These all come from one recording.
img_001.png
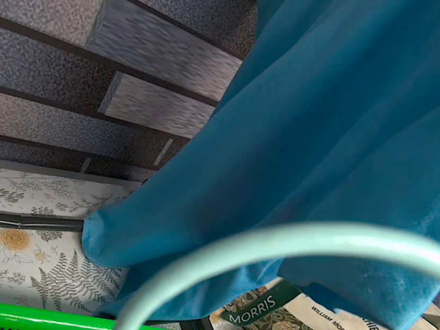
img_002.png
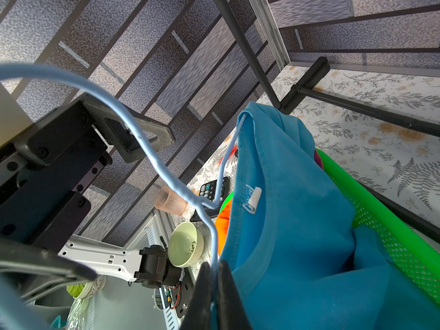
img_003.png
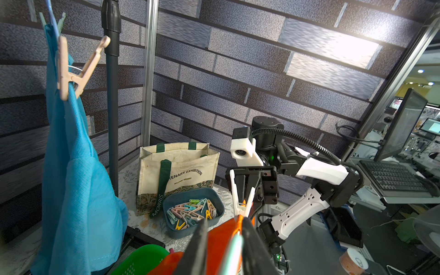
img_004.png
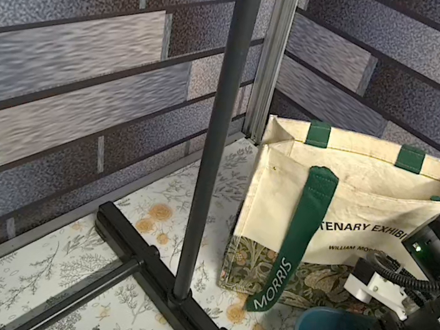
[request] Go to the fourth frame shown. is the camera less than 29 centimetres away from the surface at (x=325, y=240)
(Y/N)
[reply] N
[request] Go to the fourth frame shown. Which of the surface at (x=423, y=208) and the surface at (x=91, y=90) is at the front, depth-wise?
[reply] the surface at (x=423, y=208)
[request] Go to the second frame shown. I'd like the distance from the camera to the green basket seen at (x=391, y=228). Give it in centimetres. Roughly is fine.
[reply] approx. 26 centimetres
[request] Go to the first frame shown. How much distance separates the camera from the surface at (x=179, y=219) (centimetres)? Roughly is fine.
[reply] approx. 43 centimetres
